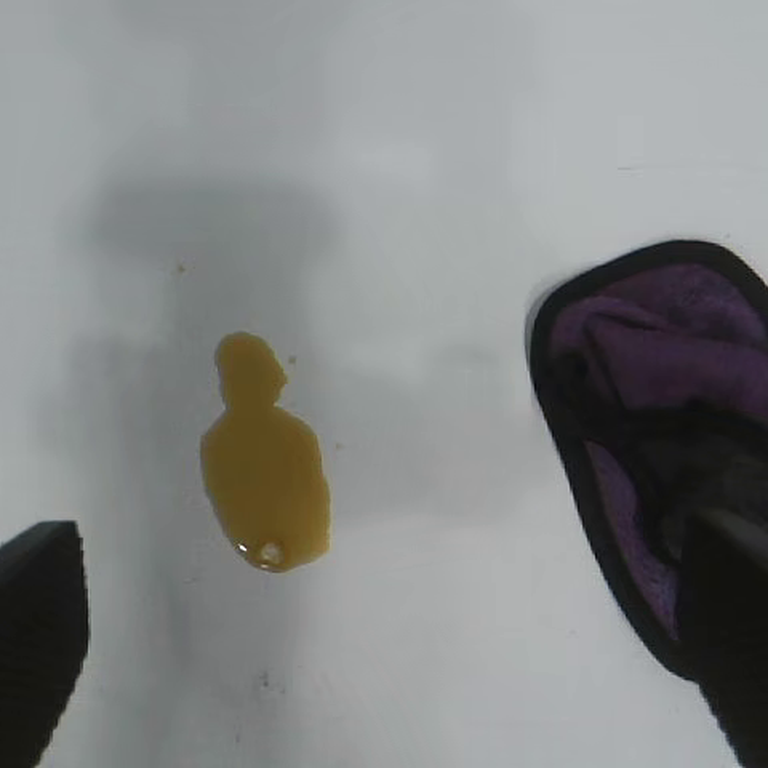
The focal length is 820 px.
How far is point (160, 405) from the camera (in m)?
0.308
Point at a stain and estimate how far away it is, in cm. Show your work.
Pixel: (263, 476)
Opposite edges: (235, 335), (284, 570)
Span in the image = sqrt((284 - 235)^2 + (570 - 335)^2) = 240 px
Real span: about 8.7 cm
Depth = focal length * real span / span in the image = 820 * 8.7 / 240 = 29.7 cm
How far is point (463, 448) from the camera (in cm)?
27.5
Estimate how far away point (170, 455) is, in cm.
30.4
